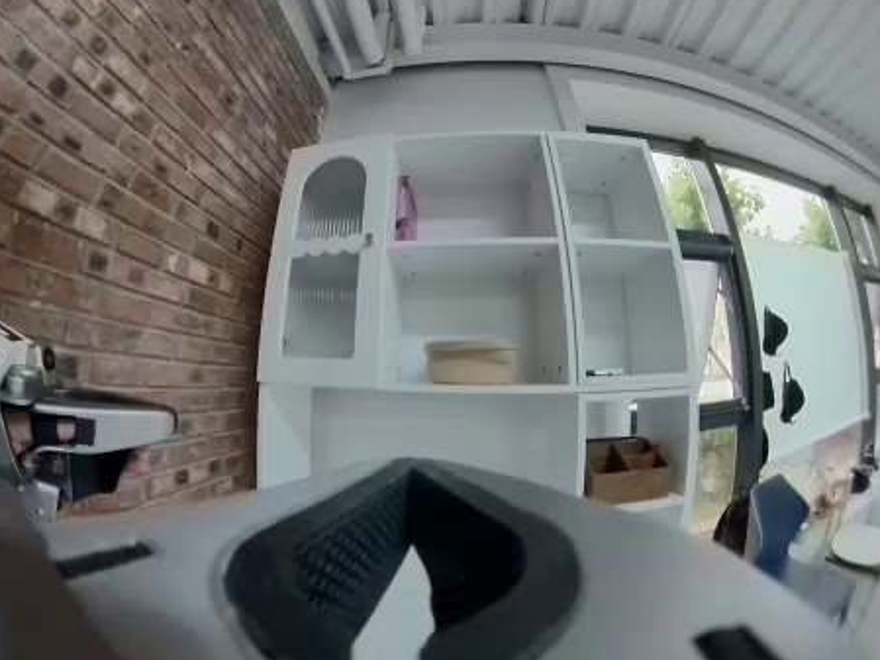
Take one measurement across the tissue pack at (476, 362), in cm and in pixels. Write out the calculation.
True span ≈ 20.1 cm
Edge pixels: (426, 362), (516, 362)
Span in the image = 516 - 426 = 90 px
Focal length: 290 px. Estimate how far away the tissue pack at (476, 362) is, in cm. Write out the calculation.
Depth = focal length · true span / span in the image = 290 · 20.1 / 90 = 64.8 cm
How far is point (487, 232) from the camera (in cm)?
89.7
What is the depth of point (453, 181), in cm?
86.7
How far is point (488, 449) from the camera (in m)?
0.851
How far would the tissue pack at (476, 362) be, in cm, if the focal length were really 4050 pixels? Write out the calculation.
Depth = focal length · true span / span in the image = 4050 · 20.1 / 90 = 904.5 cm
